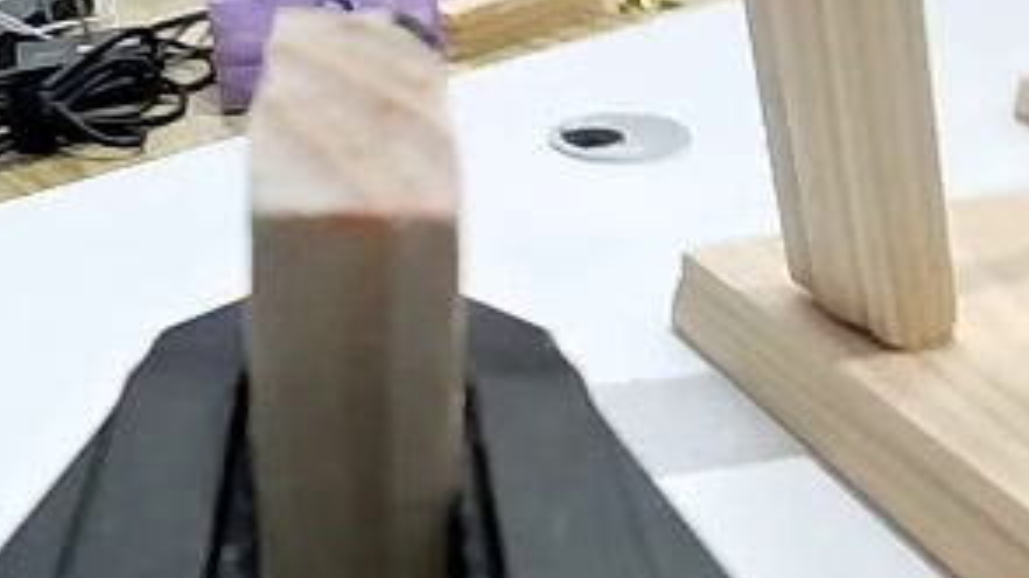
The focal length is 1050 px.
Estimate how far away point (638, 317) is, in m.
0.341
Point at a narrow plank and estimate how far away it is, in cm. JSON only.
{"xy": [351, 162], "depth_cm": 6.3}
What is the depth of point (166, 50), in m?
0.670
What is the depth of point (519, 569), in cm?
6.1
